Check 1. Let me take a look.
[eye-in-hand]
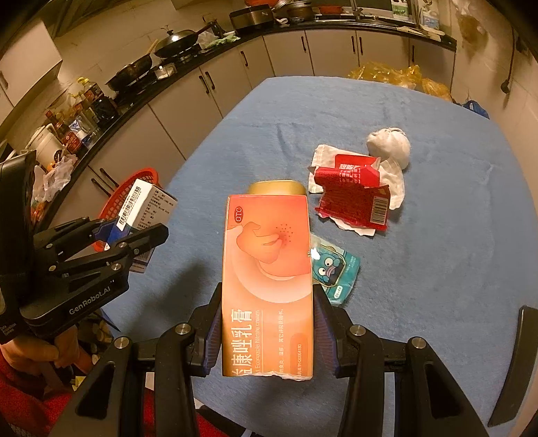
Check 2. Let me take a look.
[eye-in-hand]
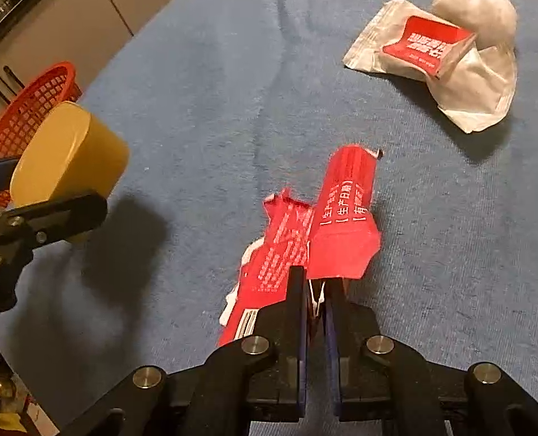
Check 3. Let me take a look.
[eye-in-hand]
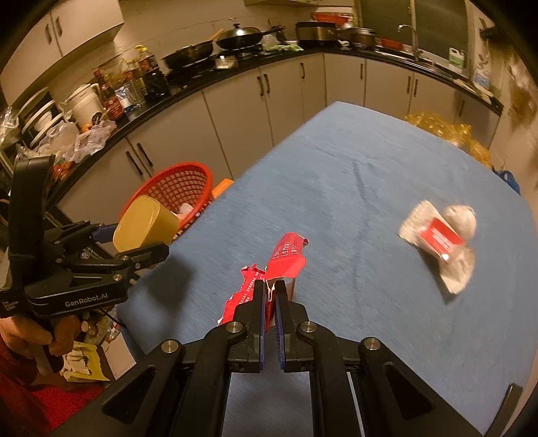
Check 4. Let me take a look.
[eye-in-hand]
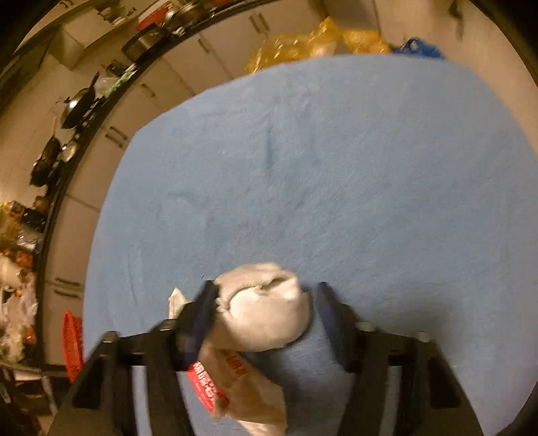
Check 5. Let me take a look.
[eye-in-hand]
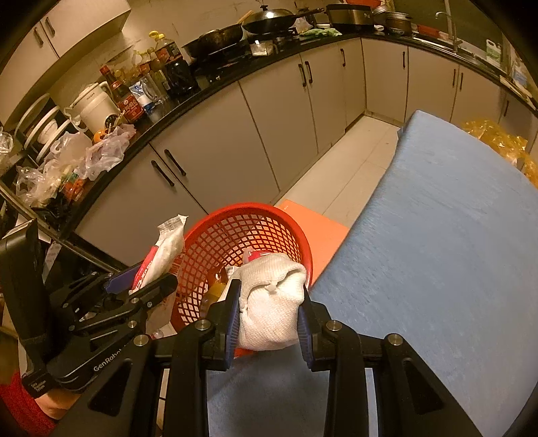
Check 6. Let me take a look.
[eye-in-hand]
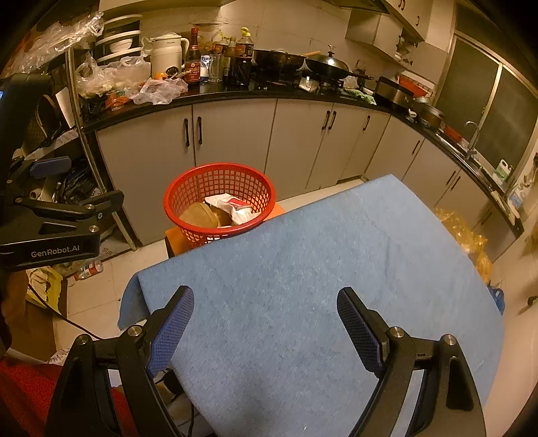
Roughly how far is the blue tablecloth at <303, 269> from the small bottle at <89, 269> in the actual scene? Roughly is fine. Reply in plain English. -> The actual distance between the blue tablecloth at <303, 269> and the small bottle at <89, 269> is close to 48 inches.
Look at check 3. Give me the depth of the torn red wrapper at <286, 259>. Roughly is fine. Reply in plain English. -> In camera coordinates, the torn red wrapper at <286, 259> has a depth of 6 inches.
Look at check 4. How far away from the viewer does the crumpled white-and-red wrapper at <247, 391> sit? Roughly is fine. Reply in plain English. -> In camera coordinates, the crumpled white-and-red wrapper at <247, 391> has a depth of 4 inches.
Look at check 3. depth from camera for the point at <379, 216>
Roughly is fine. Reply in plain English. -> The distance between the lens and the point at <379, 216> is 10 inches.
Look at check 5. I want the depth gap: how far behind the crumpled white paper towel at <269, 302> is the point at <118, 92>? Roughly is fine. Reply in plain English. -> The front-to-back separation from the crumpled white paper towel at <269, 302> back to the point at <118, 92> is 14 inches.
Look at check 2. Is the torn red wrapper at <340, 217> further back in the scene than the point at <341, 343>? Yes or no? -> Yes.
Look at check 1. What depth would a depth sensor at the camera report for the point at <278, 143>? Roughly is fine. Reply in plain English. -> In camera coordinates, the point at <278, 143> has a depth of 14 inches.
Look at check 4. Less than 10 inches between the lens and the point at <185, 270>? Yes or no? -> Yes.
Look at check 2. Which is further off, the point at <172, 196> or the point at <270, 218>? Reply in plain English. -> Of the point at <172, 196> and the point at <270, 218>, the one sitting further away is the point at <172, 196>.
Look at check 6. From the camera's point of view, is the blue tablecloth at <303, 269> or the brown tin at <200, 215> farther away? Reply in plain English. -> Between the brown tin at <200, 215> and the blue tablecloth at <303, 269>, the one lying at greater depth is the brown tin.
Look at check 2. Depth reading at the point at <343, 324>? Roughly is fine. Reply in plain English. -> Measured from the camera, the point at <343, 324> is 4 inches away.
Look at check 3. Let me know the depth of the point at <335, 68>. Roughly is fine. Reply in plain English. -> Judging by eye, the point at <335, 68> is 47 inches from the camera.
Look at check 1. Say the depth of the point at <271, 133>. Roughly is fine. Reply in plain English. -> Relative to the camera, the point at <271, 133> sits at a depth of 14 inches.
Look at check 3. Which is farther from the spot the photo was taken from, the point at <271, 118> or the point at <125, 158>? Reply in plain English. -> For the point at <271, 118> versus the point at <125, 158>, the deeper object is the point at <271, 118>.
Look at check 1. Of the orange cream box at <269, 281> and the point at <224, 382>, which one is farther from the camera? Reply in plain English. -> Of the point at <224, 382> and the orange cream box at <269, 281>, the camera is farther from the point at <224, 382>.
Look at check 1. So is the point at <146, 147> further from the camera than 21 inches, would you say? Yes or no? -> Yes.
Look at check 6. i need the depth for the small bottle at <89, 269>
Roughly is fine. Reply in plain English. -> Judging by eye, the small bottle at <89, 269> is 34 inches from the camera.
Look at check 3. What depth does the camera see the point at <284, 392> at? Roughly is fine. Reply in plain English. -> Looking through the camera, the point at <284, 392> is about 6 inches away.
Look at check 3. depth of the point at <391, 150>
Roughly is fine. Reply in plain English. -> Relative to the camera, the point at <391, 150> sits at a depth of 13 inches.
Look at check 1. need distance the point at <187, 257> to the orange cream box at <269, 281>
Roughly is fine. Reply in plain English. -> The straight-line distance between the point at <187, 257> and the orange cream box at <269, 281> is 8 inches.
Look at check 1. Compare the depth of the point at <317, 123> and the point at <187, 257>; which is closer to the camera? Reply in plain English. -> Between the point at <317, 123> and the point at <187, 257>, the lens is nearest to the point at <187, 257>.
